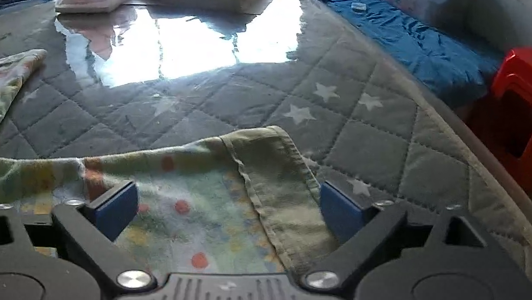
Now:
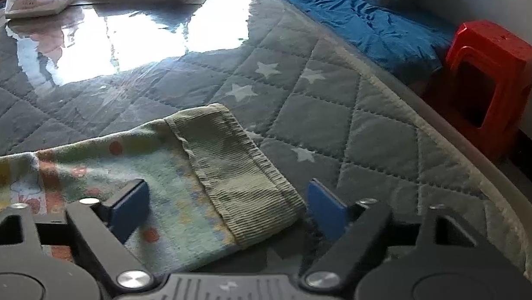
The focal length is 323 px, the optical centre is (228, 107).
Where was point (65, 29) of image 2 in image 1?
[117, 29]
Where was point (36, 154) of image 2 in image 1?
[82, 161]
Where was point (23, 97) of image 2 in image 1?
[71, 97]
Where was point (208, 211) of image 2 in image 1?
[260, 240]
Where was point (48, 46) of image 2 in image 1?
[99, 45]
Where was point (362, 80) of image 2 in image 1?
[419, 110]
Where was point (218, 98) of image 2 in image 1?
[276, 119]
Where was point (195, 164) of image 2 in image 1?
[250, 190]
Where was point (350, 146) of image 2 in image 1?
[405, 181]
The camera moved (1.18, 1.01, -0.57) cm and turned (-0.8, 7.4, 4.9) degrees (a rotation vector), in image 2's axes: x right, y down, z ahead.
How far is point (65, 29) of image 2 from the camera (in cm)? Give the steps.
Match in image 1: (117, 29)
Lens distortion: too large to triangulate
Estimated depth: about 37.0 cm
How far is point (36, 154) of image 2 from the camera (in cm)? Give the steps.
Match in image 1: (82, 161)
Lens distortion: too large to triangulate
Estimated depth: about 18.0 cm
